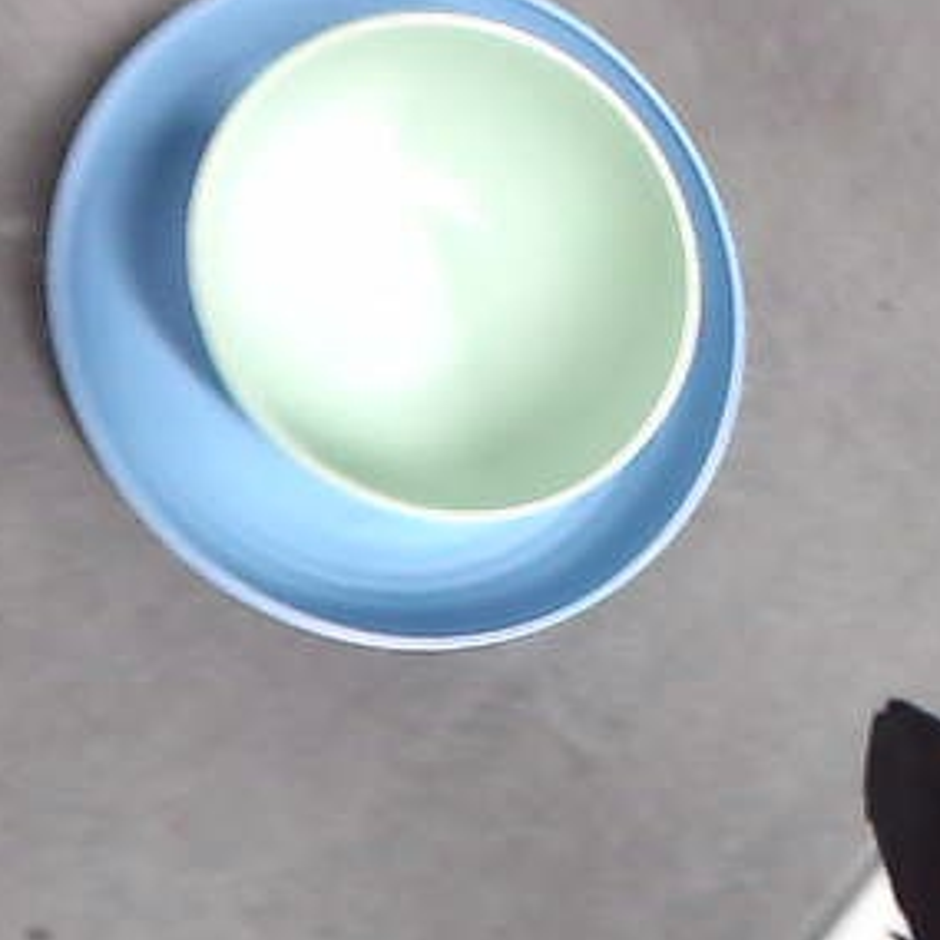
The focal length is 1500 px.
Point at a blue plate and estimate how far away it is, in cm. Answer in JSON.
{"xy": [335, 564], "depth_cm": 41.7}
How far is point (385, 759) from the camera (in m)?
0.415
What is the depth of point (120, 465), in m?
0.391
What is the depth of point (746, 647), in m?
0.446
